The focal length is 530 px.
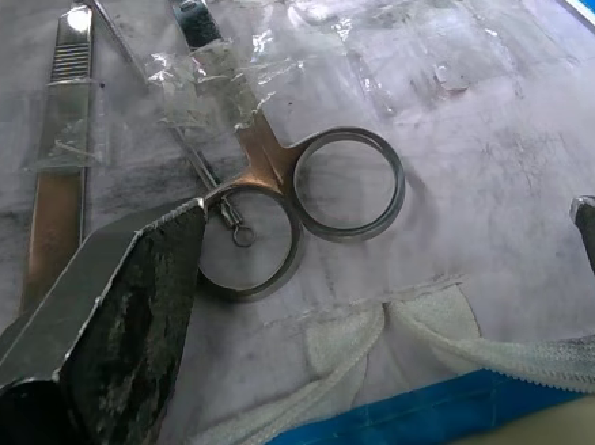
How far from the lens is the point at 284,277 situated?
9.6 centimetres

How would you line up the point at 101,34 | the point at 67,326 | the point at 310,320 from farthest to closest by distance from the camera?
the point at 101,34, the point at 310,320, the point at 67,326

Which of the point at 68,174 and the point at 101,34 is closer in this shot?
the point at 68,174

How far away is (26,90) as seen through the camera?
12.5 cm

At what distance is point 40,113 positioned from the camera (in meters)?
0.12

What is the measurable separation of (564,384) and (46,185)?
9.9cm

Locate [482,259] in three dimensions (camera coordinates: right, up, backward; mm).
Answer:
(33, -7, -94)

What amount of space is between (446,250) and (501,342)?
19mm

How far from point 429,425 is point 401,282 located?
0.077ft

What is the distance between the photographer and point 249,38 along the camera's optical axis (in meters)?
0.14

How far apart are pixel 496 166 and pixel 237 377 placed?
0.07 meters

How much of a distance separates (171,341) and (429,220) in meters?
0.05

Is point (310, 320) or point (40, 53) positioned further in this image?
point (40, 53)

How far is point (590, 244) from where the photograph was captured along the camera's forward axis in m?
0.09

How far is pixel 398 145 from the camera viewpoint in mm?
112

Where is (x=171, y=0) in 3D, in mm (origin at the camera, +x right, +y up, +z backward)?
(-34, 59, -141)

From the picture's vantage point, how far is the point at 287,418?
80 millimetres

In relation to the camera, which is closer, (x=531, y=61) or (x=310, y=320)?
(x=310, y=320)

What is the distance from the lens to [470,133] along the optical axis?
112mm

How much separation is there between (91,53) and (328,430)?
105 millimetres

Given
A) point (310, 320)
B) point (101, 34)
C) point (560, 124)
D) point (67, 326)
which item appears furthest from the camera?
point (101, 34)

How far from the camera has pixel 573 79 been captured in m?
0.12

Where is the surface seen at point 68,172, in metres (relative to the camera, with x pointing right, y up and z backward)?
(-0.046, 0.010, -0.110)
